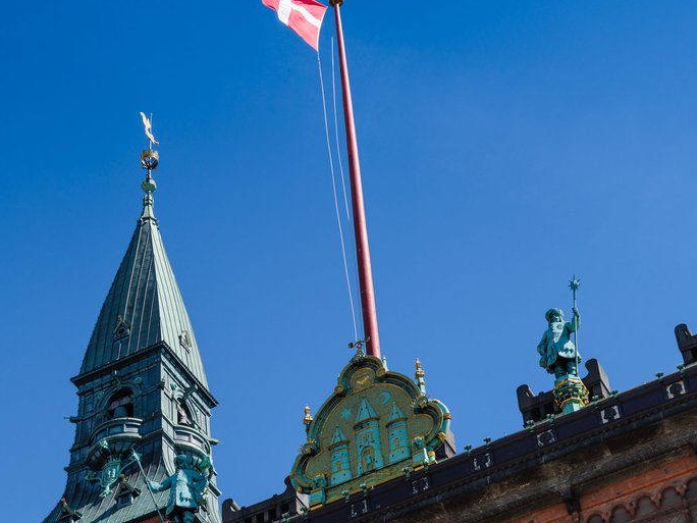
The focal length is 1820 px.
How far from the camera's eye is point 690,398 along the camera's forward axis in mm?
44269

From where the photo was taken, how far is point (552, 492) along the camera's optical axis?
148 feet

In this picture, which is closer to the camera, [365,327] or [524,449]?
[524,449]

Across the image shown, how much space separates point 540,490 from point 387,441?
21.9 ft

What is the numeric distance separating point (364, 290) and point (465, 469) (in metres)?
15.0

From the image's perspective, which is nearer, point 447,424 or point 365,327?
point 447,424

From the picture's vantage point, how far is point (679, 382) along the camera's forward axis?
1771 inches

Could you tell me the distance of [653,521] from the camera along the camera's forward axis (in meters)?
43.7

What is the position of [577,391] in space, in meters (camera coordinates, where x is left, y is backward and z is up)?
(-6.08, -48.23, -3.47)

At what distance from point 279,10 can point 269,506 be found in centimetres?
2410

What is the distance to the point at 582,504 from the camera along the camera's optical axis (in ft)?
147

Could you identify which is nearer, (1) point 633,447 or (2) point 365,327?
(1) point 633,447

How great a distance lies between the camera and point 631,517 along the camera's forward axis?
44.0 metres

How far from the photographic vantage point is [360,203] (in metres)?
64.2

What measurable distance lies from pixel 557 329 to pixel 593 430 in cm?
514

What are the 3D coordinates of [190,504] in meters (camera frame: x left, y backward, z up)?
(4.65, -53.36, -7.12)

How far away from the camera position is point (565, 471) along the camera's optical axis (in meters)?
45.2

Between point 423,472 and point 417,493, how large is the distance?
828 mm

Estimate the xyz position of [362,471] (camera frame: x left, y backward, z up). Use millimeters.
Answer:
(-383, -50519, -5840)

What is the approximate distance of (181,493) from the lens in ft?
175

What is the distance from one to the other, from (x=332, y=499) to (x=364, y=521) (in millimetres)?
3340
